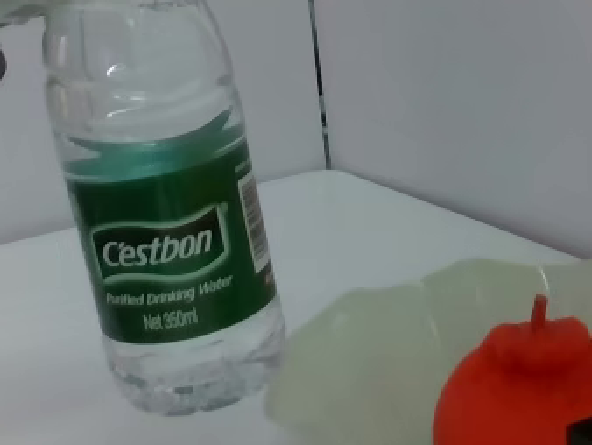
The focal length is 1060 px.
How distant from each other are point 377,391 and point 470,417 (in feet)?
0.278

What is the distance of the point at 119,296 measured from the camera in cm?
37.4

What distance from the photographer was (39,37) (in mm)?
851

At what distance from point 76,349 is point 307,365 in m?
0.221

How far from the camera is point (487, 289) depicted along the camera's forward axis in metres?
0.539

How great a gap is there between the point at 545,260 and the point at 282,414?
0.333 m

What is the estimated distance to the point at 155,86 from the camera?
0.348 m

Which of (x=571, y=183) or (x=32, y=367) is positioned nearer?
(x=32, y=367)

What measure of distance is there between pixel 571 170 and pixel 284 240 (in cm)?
21.9

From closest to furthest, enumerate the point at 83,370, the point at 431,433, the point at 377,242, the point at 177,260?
1. the point at 177,260
2. the point at 431,433
3. the point at 83,370
4. the point at 377,242

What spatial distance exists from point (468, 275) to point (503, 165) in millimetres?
245

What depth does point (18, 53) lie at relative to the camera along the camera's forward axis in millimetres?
848

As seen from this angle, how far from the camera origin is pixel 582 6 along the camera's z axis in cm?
65.5

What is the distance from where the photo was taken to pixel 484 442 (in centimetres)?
40.9

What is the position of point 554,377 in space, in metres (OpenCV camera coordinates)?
(0.100, 0.059, 0.413)

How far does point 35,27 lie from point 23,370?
33.5cm

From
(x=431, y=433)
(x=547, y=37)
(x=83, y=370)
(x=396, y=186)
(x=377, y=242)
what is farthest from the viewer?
(x=396, y=186)

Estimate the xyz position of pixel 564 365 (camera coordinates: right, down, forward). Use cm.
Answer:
(10.4, 5.5, 41.3)

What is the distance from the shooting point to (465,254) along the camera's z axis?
0.725 metres

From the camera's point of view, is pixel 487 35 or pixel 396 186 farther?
pixel 396 186

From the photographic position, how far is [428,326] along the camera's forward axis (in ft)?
1.735

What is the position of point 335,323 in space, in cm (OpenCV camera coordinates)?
(1.9, 4.8, 50.6)

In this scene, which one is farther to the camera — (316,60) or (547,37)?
(316,60)
